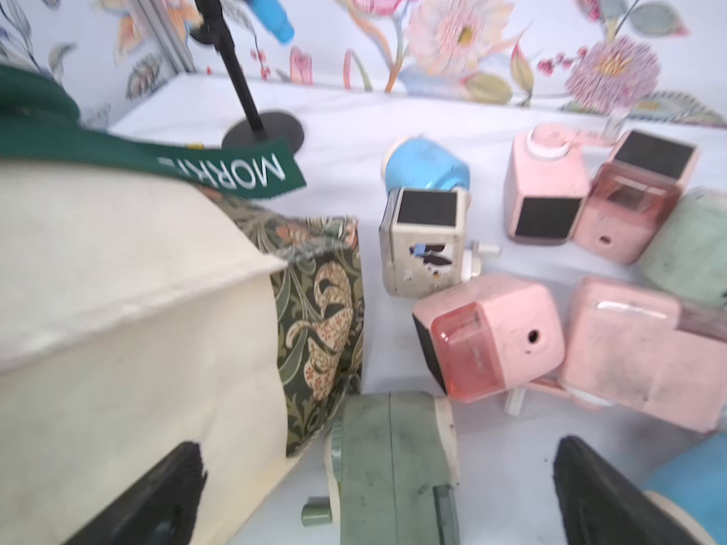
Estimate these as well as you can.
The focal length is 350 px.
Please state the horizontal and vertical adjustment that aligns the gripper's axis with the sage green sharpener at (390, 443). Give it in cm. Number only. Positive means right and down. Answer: 0.8, 7.8
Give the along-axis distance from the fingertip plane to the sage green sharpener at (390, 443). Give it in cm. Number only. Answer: 7.0
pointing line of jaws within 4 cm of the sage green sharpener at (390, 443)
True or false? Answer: false
